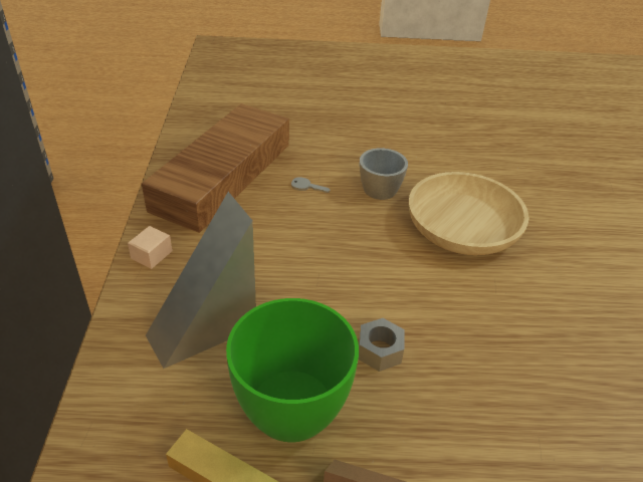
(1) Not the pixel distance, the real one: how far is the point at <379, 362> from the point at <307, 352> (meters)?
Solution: 0.06
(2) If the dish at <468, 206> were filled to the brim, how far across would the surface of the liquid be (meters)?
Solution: 0.12
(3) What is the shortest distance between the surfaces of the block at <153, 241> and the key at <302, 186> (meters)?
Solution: 0.17
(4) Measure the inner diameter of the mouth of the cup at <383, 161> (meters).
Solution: 0.05
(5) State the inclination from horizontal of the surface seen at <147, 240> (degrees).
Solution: 0
